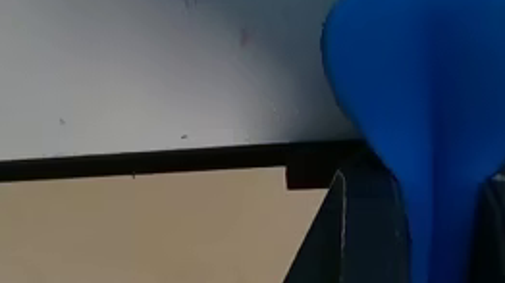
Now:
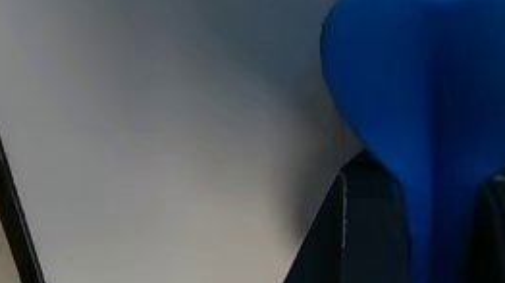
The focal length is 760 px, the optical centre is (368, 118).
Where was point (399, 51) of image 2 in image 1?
moved
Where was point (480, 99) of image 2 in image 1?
moved
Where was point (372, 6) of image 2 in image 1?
moved
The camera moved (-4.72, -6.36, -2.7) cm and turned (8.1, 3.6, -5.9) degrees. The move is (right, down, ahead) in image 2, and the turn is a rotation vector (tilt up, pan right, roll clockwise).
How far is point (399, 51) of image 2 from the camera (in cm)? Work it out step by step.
Match in image 1: it moved, so can't triangulate
Depth by eye: about 10.7 cm
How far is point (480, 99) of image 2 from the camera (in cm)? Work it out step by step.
Match in image 1: it moved, so can't triangulate
Depth by eye: about 10.8 cm
